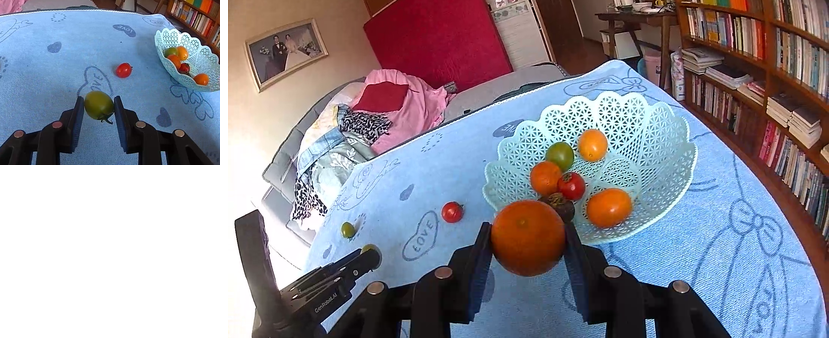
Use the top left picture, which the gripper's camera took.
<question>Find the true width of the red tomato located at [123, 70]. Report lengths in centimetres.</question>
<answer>2.9cm</answer>
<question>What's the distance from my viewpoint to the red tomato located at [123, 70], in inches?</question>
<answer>8.7in</answer>
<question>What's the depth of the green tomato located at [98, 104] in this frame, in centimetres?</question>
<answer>11.4cm</answer>
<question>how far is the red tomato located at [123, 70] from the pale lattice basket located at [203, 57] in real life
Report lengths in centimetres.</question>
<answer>27.1cm</answer>
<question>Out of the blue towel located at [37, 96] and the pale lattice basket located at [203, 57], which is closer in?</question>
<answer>The blue towel</answer>
